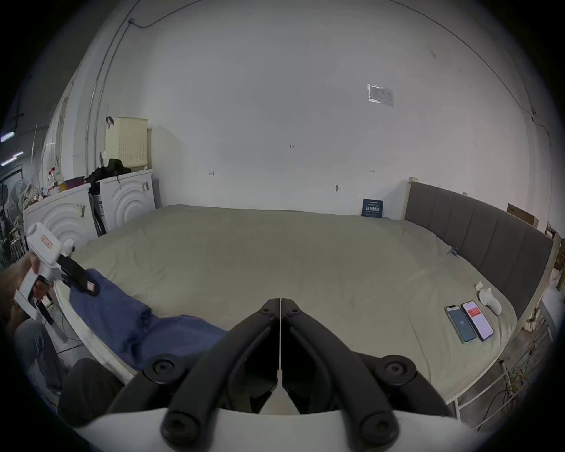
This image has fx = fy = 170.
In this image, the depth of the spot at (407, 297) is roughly 0.373 metres.
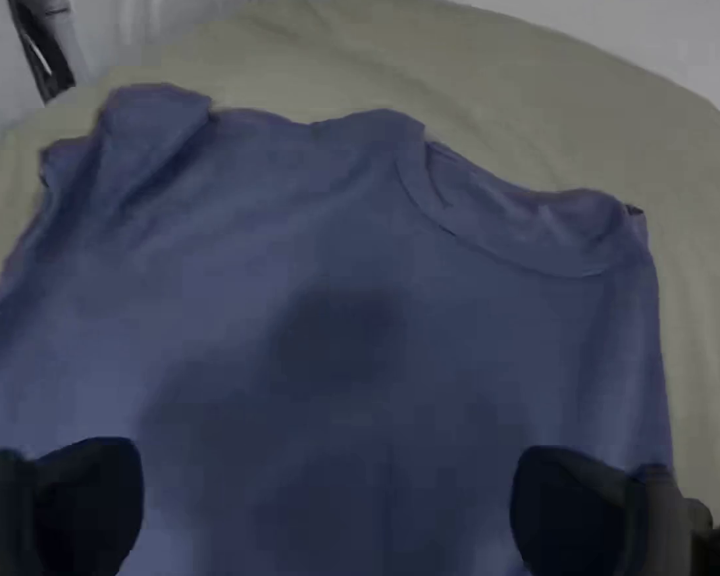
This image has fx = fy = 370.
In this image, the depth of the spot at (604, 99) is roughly 0.446 metres.
